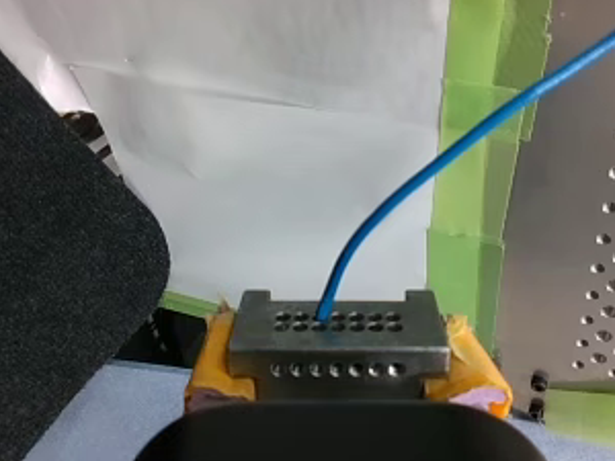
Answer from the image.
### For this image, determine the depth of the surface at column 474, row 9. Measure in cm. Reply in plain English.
The surface at column 474, row 9 sits 26.4 centimetres from the camera.

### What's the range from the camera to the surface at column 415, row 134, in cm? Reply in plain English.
The z-distance from the camera to the surface at column 415, row 134 is 31.8 centimetres.

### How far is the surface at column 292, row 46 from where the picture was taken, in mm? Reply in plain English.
The surface at column 292, row 46 is at a depth of 323 millimetres.

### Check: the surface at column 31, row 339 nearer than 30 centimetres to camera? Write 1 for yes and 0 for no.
0

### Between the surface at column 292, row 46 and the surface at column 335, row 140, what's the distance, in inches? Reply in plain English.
Taking depth into account, the surface at column 292, row 46 and the surface at column 335, row 140 are 2.2 inches apart.

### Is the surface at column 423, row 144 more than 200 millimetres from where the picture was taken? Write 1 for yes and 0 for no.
1

